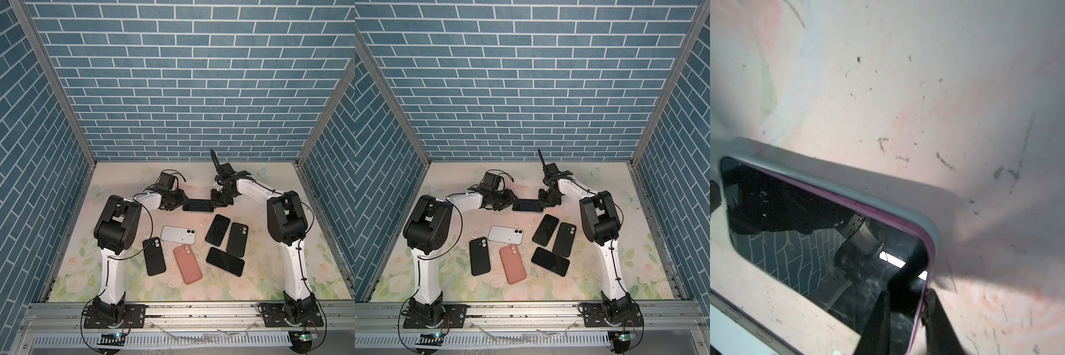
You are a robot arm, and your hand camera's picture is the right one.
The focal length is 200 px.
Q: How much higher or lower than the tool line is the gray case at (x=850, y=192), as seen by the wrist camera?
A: 3.4 cm up.
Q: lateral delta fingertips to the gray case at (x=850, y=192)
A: 2.9 cm to the left.
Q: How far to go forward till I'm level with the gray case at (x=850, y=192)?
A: 3.6 cm.
